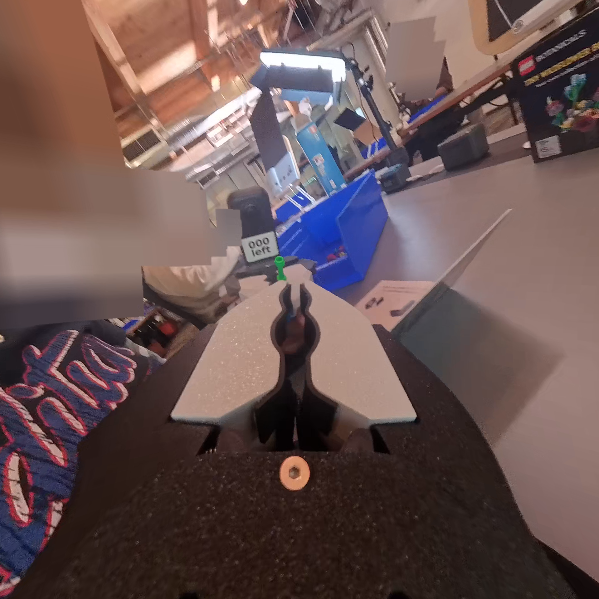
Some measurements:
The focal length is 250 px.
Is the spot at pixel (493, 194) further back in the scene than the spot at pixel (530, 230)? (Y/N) Y
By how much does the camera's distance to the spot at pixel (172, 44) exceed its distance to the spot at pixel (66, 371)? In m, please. roughly 3.312 m
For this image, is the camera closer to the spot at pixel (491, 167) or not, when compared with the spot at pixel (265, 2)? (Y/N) Y
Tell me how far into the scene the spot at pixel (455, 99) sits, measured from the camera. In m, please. roughly 1.604 m
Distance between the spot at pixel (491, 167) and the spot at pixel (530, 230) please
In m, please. roughly 0.266 m
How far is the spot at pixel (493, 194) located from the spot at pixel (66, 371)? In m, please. roughly 0.536 m
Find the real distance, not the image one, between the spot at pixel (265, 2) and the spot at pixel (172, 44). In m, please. roughly 1.591 m
